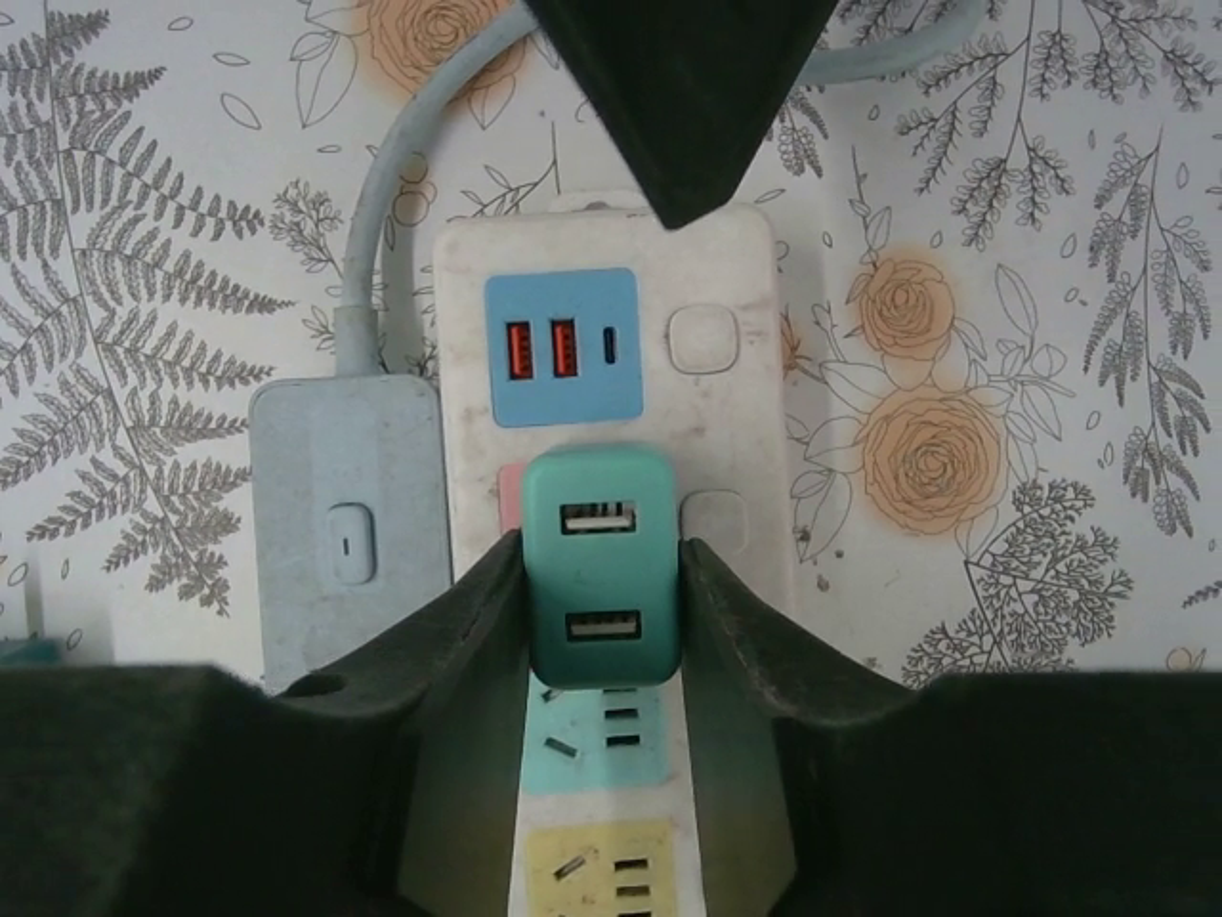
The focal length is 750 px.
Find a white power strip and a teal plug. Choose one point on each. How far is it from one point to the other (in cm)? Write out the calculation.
White power strip: at (611, 287), depth ≈ 16.8 cm
Teal plug: at (604, 568), depth ≈ 12.3 cm
Gap across the image ≈ 5.6 cm
Depth gap = 16.8 - 12.3 = 4.5 cm
Distance = sqrt(gap across the image^2 + depth gap^2) = sqrt(5.6^2 + 4.5^2) = 7.2 cm
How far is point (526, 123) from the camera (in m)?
0.196
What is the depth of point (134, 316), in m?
0.194
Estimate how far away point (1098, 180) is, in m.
0.203
